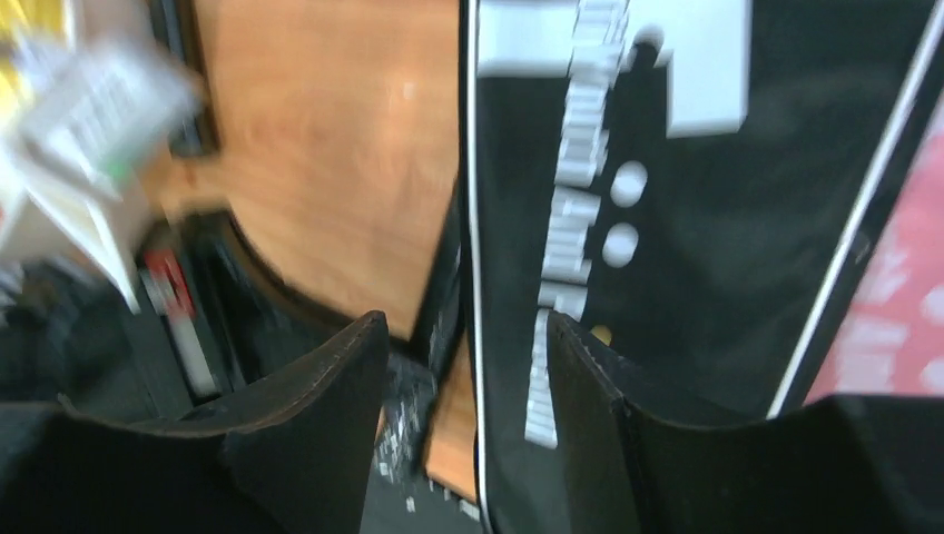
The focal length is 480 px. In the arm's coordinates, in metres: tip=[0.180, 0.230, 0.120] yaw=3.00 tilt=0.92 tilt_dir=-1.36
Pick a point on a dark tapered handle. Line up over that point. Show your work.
Dark tapered handle: at (195, 141)
Spot straight below the gripper: (514, 301)
Error right in the picture ~ -0.239 m
Error up in the picture ~ 0.098 m
Picture right, in the arm's axes = (cos(yaw), sin(yaw)) = (cos(3.00), sin(3.00)) = (-0.990, 0.141)
Picture up, in the arm's axes = (-sin(yaw), cos(yaw)) = (-0.141, -0.990)
Move = error right * picture right + error up * picture up = -0.239 * (-0.990, 0.141) + 0.098 * (-0.141, -0.990) = (0.223, -0.131) m
New position = tip + move = (0.180, 0.230) + (0.223, -0.131) = (0.403, 0.099) m
Distance to move = sqrt(0.223**2 + (-0.131)**2) = 0.259 m
Lined up before the move (within 0.02 m)? 0.259 >= 0.02, so no
